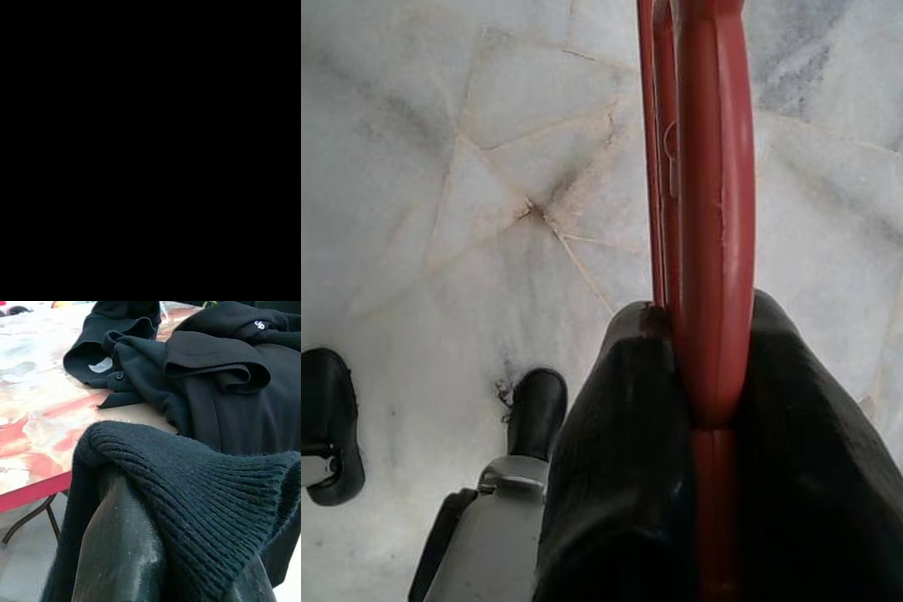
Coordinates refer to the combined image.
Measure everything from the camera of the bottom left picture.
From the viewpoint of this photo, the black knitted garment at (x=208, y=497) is 6 centimeters away.
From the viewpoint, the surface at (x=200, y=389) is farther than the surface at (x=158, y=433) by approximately 20 centimeters.
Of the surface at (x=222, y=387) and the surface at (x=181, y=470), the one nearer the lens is the surface at (x=181, y=470).
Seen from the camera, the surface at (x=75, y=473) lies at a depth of 9 centimeters.
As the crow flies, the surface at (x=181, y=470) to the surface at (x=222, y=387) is 23 centimeters.
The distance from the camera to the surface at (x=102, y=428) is 9 centimeters.
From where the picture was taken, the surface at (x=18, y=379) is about 45 centimeters away.
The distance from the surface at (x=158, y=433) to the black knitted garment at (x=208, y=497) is 3 centimeters.
